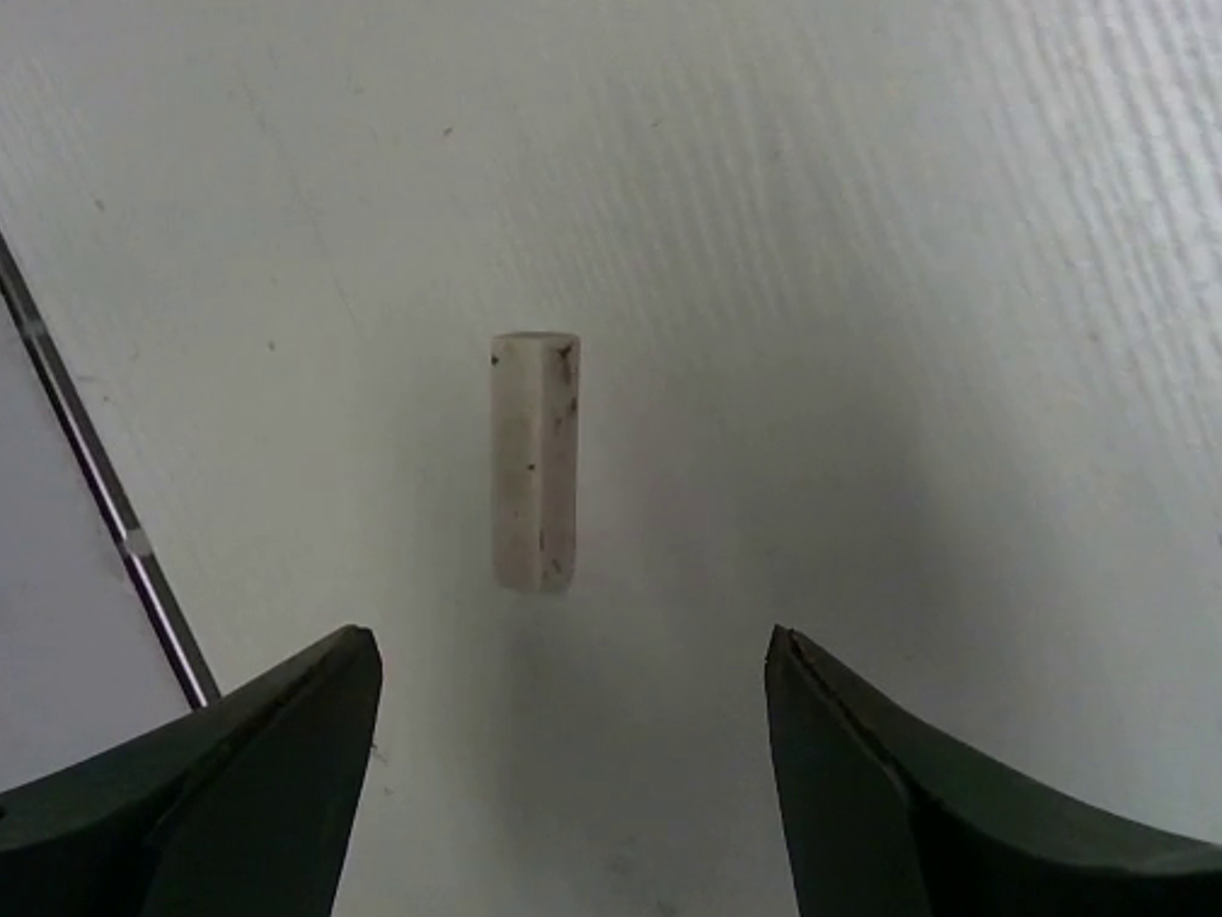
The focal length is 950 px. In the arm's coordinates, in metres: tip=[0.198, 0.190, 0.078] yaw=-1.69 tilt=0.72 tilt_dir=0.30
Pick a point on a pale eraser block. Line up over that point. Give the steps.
Pale eraser block: pixel (531, 366)
Where the gripper would land: (683, 552)
Error right in the image ≈ -0.028 m
Error up in the image ≈ 0.040 m
Image right, in the arm's axes = (cos(yaw), sin(yaw)) = (cos(-1.69), sin(-1.69)) = (-0.119, -0.993)
Image up, in the arm's axes = (-sin(yaw), cos(yaw)) = (0.993, -0.119)
Move = error right * image right + error up * image up = -0.028 * (-0.119, -0.993) + 0.040 * (0.993, -0.119) = (0.043, 0.023) m
Goal = tip + move = (0.198, 0.190) + (0.043, 0.023) = (0.241, 0.213) m
Length of the move = sqrt(0.043^2 + 0.023^2) = 0.049 m
Lined up to begin with (within 0.02 m)? 0.049 >= 0.02, so no
